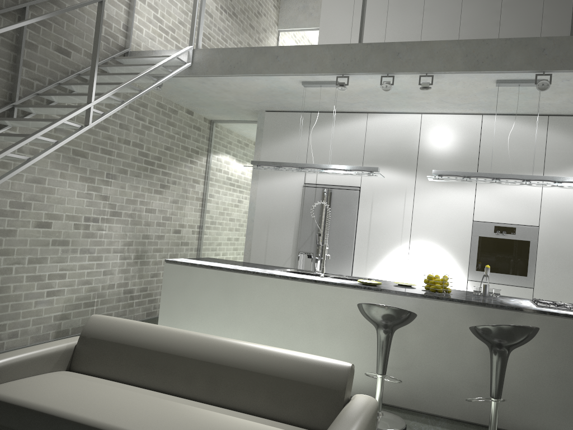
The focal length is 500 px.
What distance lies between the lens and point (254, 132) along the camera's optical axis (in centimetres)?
759

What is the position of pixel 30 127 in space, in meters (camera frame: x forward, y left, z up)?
(4.36, 2.25, 0.77)

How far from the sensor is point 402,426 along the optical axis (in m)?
3.69

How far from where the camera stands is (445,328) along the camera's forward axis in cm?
408

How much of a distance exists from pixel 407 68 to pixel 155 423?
3.78 metres

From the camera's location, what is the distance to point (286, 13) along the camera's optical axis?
10.0 meters

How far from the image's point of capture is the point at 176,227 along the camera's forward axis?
7190 millimetres

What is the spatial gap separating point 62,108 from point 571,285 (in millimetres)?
5465

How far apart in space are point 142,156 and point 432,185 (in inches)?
143

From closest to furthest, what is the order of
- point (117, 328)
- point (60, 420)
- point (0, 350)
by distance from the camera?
point (60, 420) → point (117, 328) → point (0, 350)

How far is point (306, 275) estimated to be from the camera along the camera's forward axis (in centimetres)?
482

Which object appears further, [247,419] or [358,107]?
[358,107]

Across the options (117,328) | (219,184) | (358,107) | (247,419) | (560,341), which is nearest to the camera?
(247,419)

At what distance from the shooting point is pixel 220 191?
7.73 meters

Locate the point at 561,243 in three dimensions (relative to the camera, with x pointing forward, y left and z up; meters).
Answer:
(5.51, -3.06, -0.31)

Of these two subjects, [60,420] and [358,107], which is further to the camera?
[358,107]

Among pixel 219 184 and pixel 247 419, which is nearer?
pixel 247 419

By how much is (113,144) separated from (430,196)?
12.5 feet

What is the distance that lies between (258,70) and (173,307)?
2604 mm

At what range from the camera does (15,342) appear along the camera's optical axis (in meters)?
4.75

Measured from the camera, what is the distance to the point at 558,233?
5.53m

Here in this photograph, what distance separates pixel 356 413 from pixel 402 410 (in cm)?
192

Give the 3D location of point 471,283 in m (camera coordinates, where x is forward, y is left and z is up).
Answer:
(5.80, -2.17, -0.80)
